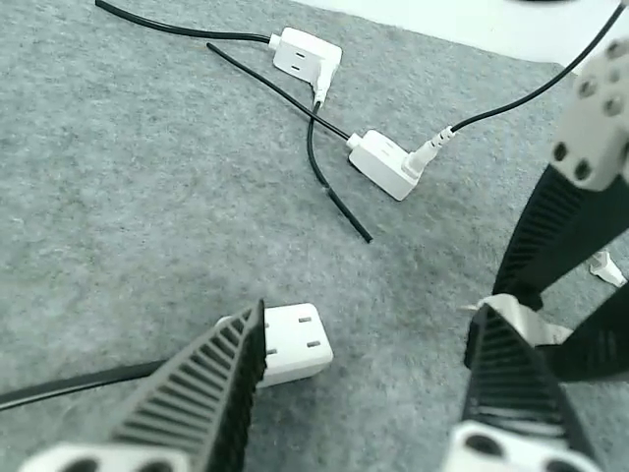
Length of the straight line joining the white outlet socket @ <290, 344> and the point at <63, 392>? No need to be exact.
That's roughly 9 cm.

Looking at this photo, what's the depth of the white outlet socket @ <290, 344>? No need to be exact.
Somewhere near 19 cm.

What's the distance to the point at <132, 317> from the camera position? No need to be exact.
The camera is 19 cm from the point at <132, 317>.

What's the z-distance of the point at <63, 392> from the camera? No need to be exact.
Roughly 16 cm.

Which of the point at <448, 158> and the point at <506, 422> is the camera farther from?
The farther one is the point at <448, 158>.

